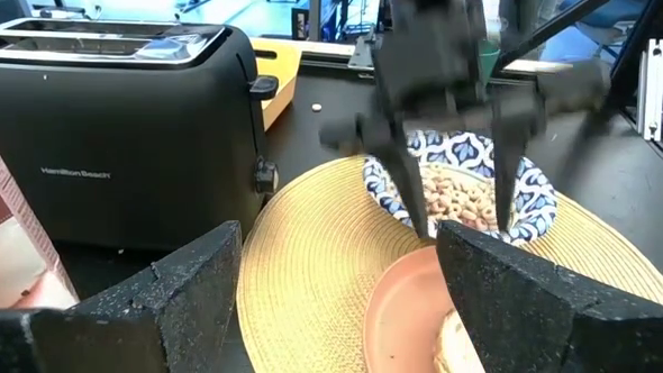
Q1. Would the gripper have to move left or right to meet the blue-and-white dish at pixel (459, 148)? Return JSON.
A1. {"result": "right"}

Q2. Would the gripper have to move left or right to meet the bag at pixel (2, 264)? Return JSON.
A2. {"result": "left"}

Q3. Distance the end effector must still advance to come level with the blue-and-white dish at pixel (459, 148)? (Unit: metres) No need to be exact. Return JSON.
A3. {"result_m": 0.32}

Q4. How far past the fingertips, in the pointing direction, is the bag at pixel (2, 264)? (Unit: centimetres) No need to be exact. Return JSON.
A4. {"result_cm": 8}

